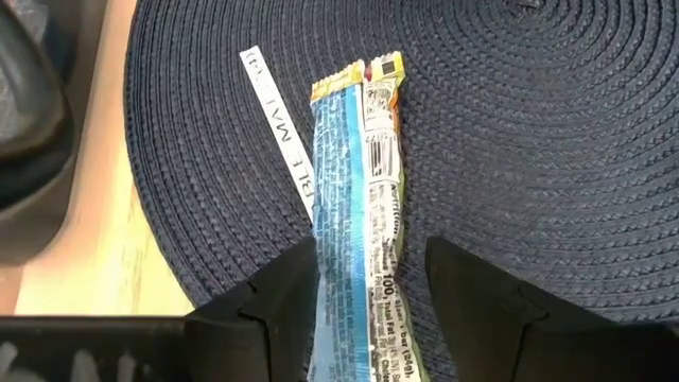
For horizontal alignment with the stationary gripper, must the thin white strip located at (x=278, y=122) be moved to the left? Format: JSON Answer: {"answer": false}
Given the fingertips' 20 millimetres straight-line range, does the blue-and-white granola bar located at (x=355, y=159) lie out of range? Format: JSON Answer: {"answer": true}
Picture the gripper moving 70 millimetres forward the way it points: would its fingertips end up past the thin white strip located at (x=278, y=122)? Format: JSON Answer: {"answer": true}
